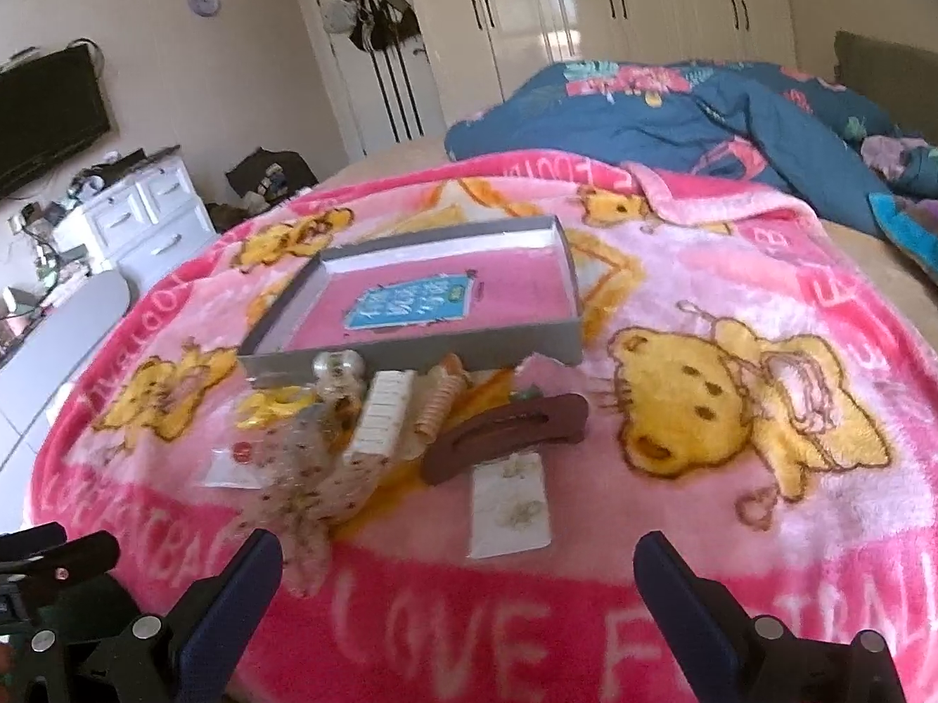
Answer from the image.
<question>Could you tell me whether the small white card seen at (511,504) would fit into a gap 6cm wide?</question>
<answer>Yep</answer>
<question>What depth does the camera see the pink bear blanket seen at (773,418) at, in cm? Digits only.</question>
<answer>22.5</answer>
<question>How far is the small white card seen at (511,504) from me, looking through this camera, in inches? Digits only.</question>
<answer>8.7</answer>
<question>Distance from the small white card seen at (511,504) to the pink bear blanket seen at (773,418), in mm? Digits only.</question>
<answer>180</answer>
